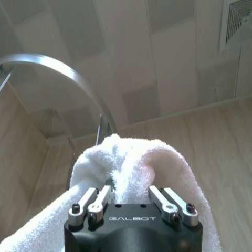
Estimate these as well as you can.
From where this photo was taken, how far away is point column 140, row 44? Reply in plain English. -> The estimated depth of point column 140, row 44 from the camera is 1.35 metres.
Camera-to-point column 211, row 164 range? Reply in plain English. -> The z-distance from the camera to point column 211, row 164 is 1.32 metres.
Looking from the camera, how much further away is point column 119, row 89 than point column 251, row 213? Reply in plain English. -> Subtracting the depth of point column 251, row 213 from that of point column 119, row 89 gives 0.49 metres.
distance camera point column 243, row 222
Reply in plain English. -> The distance between the lens and point column 243, row 222 is 1.06 metres.
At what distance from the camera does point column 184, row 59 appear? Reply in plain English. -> From the viewpoint of this photo, point column 184, row 59 is 1.40 metres away.
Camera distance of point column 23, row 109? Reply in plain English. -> Point column 23, row 109 has a depth from the camera of 1.66 metres.
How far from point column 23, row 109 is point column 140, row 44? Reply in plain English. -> Measured point to point, point column 140, row 44 and point column 23, row 109 are 1.24 metres apart.
